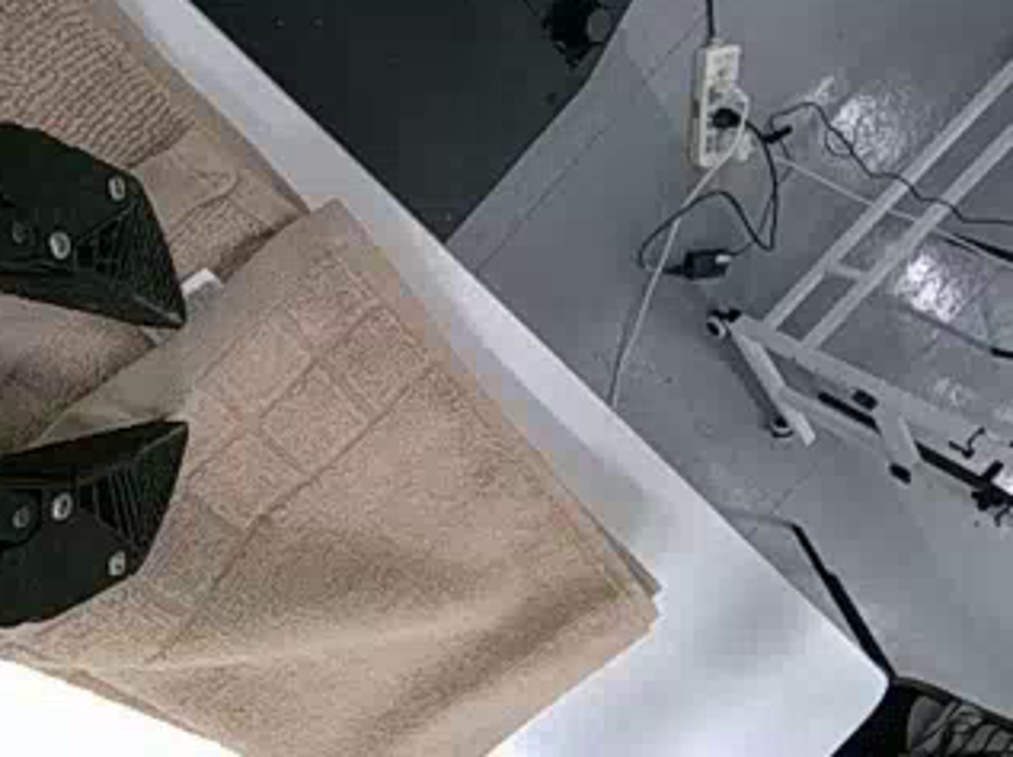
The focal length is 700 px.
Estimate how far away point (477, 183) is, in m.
0.754
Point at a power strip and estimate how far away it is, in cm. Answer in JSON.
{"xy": [720, 55], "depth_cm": 116.9}
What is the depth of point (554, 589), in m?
0.310
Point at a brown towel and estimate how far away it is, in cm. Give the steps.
Pixel: (381, 592)
Endpoints: (133, 702), (494, 407)
Size in the image = sqrt((494 - 133)^2 + (702 - 407)^2) = 466 px
True size ≈ 17.2 cm
Distance from the camera = focal length * true size / size in the image = 700 * 17.2 / 466 = 25.8 cm
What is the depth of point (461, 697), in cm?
31.8
